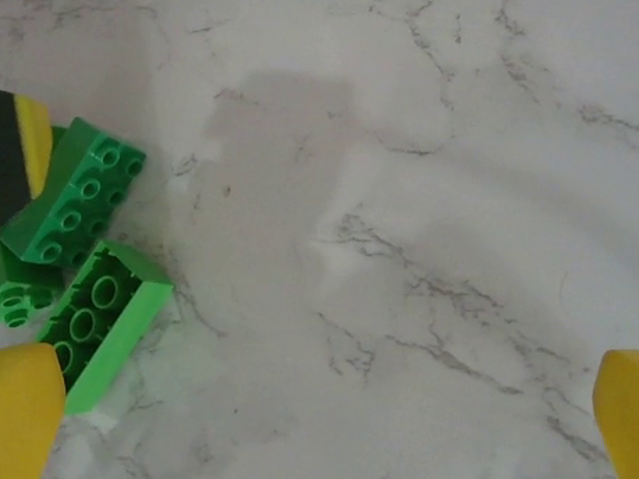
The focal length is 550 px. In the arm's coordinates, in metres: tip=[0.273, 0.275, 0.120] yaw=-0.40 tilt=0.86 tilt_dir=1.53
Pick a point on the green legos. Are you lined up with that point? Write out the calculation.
Green legos: at (89, 194)
Going straight down, the gripper lands at: (447, 376)
Offset right in the picture ~ -0.146 m
Offset up in the picture ~ 0.073 m
Picture right, in the arm's axes = (cos(yaw), sin(yaw)) = (cos(-0.40), sin(-0.40)) = (0.921, -0.389)
Picture up, in the arm's axes = (-sin(yaw), cos(yaw)) = (0.389, 0.921)
Move = offset right * picture right + offset up * picture up = -0.146 * (0.921, -0.389) + 0.073 * (0.389, 0.921) = (-0.106, 0.124) m
Target = tip + move = (0.273, 0.275) + (-0.106, 0.124) = (0.167, 0.399) m
Length of the move = sqrt((-0.106)**2 + 0.124**2) = 0.163 m
Lined up (within 0.02 m)? 0.163 >= 0.02, so no
